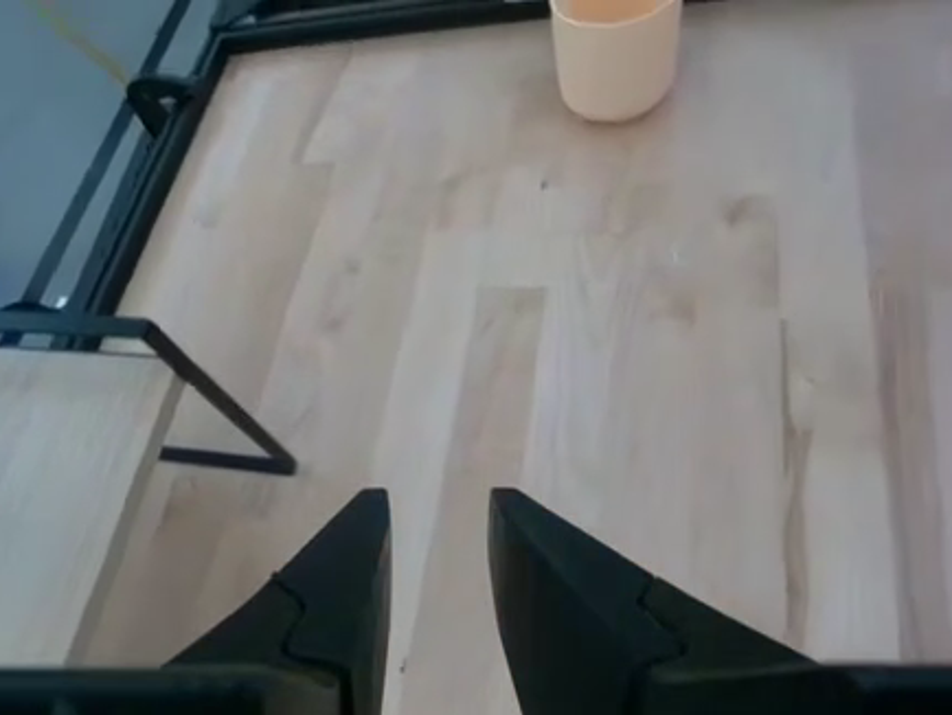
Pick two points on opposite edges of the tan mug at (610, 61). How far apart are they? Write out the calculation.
Actual size ≈ 8.1 cm
Edges: (558, 61), (676, 61)
Apparent size = 676 - 558 = 118 px
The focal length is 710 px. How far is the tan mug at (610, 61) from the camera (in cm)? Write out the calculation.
Distance = focal length · actual size / apparent size = 710 · 8.1 / 118 = 48.7 cm
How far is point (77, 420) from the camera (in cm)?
34.7
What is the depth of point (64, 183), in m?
2.16
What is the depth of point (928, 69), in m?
0.48
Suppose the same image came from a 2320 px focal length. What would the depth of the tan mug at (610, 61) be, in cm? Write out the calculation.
Distance = focal length · actual size / apparent size = 2320 · 8.1 / 118 = 159.3 cm
